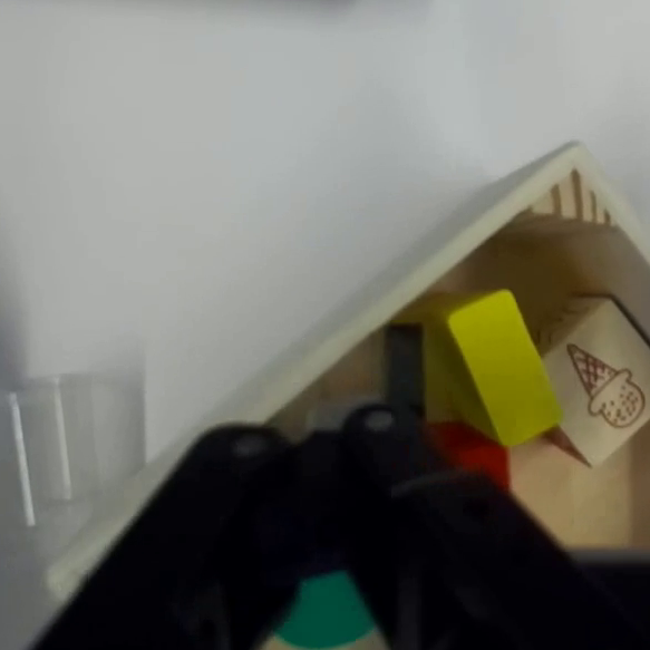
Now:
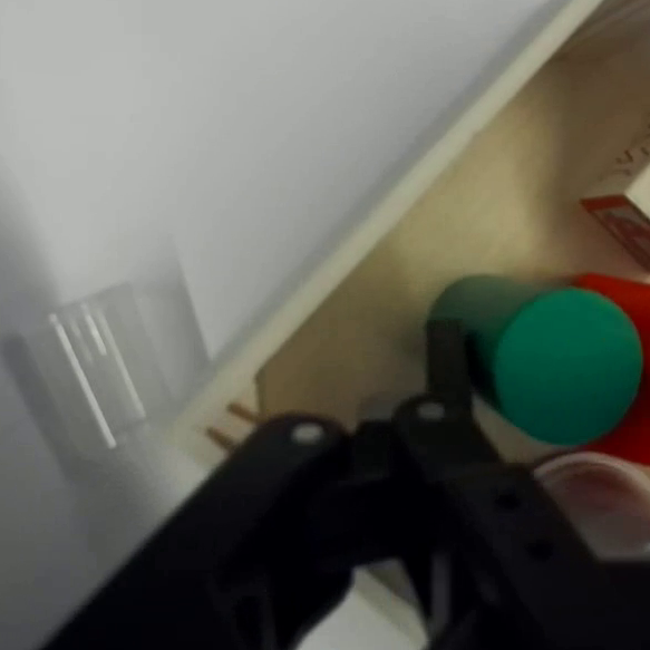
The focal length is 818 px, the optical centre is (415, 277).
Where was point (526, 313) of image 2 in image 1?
hidden
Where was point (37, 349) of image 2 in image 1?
out of view
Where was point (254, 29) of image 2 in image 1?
[272, 176]
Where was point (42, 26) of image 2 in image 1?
[88, 130]
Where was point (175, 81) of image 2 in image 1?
[189, 205]
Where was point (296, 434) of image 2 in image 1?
on the gripper
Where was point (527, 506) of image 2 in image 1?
on the gripper
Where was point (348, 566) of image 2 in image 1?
on the gripper
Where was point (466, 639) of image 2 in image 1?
on the gripper
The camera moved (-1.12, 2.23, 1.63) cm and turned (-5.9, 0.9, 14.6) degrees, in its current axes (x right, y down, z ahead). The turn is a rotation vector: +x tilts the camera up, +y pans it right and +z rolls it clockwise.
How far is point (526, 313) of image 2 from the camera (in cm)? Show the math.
Match in image 1: hidden, so can't triangulate
Depth by eye ≈ 15.8 cm
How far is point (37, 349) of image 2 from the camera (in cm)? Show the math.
Match in image 1: out of view, so can't triangulate
Depth by eye ≈ 17.8 cm
